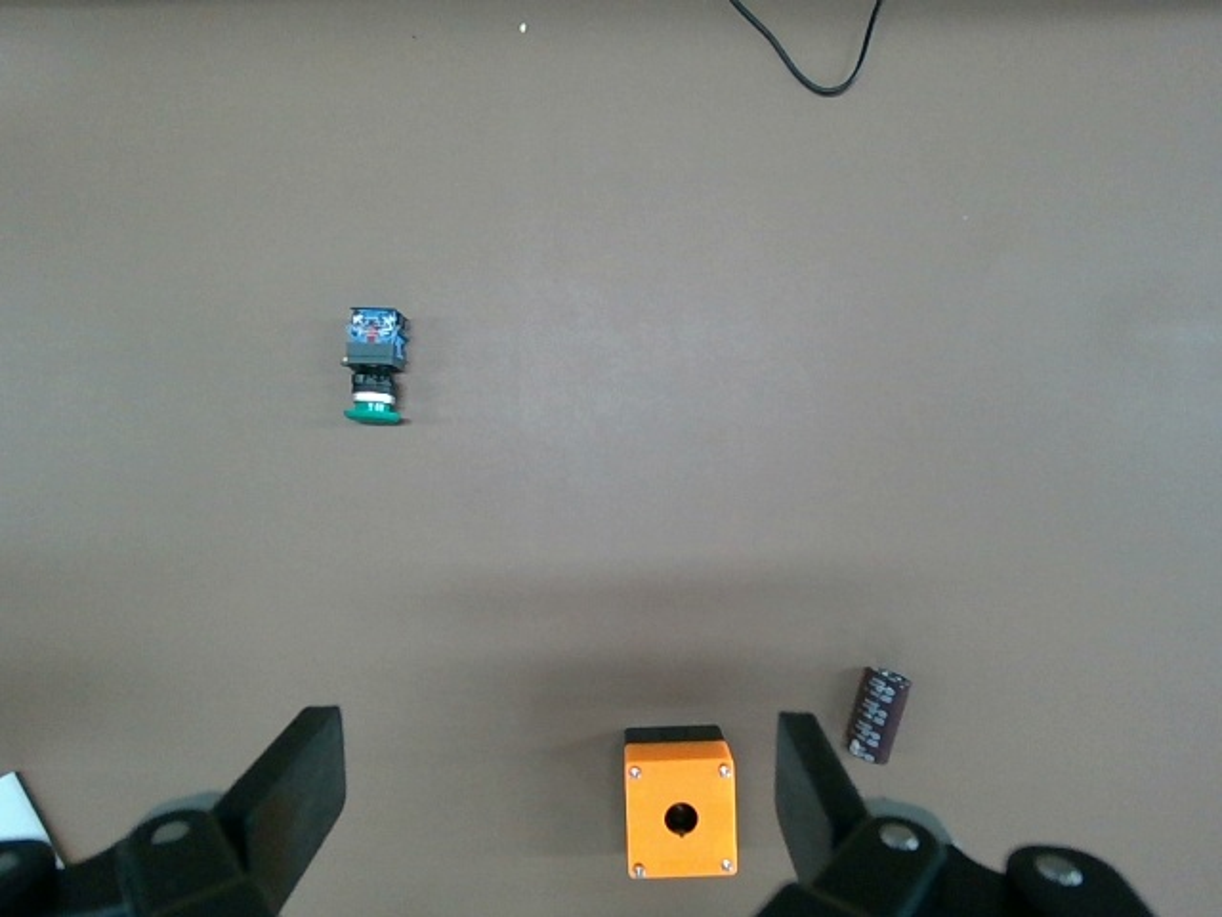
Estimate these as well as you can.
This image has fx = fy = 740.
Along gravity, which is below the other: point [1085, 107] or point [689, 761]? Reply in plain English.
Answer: Point [1085, 107] is lower.
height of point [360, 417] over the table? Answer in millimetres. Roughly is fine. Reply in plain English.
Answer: Its height is 22 millimeters.
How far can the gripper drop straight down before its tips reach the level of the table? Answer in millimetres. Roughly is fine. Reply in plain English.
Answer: The tips are 379 millimeters up.
